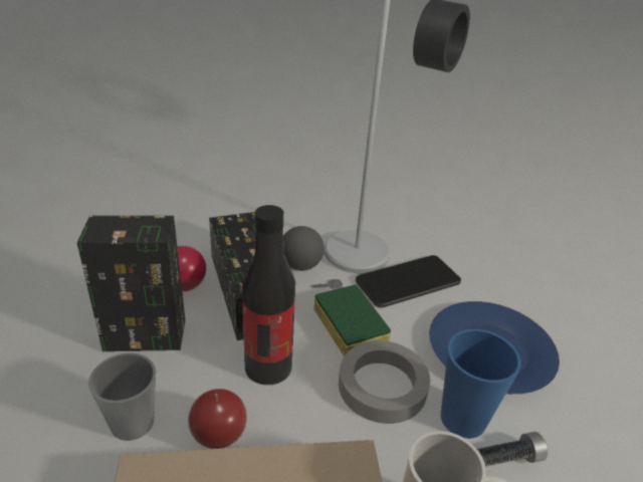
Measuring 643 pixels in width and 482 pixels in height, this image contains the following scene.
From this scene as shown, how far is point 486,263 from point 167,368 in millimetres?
526

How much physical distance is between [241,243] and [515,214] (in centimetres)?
54.4

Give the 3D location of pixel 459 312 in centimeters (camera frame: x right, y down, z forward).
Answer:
(19.6, 10.2, 79.7)

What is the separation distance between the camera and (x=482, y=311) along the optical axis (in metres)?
0.803

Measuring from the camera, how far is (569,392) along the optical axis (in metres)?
0.705

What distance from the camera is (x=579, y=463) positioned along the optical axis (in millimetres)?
622

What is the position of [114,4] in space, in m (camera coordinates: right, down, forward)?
(-0.794, -0.906, 2.147)

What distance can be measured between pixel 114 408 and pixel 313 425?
21.9cm

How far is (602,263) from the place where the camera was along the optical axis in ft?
3.074

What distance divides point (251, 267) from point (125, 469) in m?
0.230

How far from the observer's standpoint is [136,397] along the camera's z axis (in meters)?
0.567

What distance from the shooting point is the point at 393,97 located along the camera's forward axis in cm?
151.0

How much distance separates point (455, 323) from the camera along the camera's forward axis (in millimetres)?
782

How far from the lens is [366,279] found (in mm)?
852

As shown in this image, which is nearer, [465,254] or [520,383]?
[520,383]

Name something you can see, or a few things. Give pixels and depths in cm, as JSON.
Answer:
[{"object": "sponge", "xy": [350, 317], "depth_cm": 74.9}, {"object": "phone", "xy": [407, 280], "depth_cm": 85.6}, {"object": "bottle", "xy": [268, 302], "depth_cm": 60.8}]

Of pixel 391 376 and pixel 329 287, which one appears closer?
pixel 391 376
